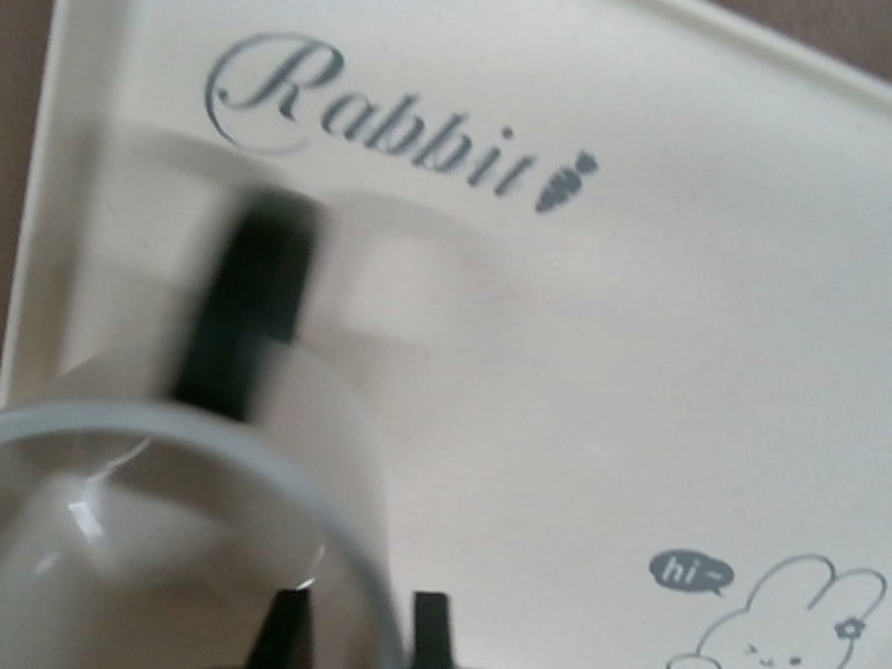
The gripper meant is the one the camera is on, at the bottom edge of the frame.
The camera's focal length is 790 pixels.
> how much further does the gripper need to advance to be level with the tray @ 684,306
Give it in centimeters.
around 3.8 centimeters
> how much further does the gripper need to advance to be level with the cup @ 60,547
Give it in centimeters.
around 2.1 centimeters
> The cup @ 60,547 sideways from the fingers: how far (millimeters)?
71 millimeters to the left
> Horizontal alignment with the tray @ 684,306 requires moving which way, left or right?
right
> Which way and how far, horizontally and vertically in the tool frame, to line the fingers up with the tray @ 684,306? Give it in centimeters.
7.9 centimeters to the right, 7.4 centimeters up
